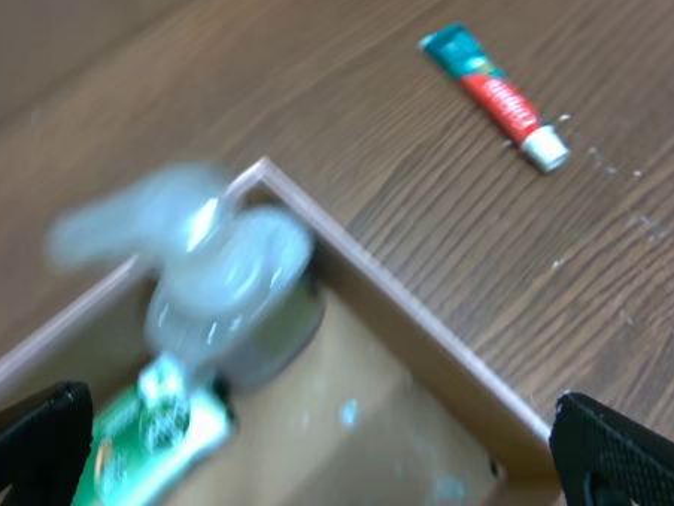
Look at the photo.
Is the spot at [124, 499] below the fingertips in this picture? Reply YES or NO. YES
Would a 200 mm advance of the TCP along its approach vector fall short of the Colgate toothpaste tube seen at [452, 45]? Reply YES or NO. YES
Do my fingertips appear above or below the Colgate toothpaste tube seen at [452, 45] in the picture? below
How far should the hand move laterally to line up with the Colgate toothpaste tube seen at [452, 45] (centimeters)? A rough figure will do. 10 cm to the right
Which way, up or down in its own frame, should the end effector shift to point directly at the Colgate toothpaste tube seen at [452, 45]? up
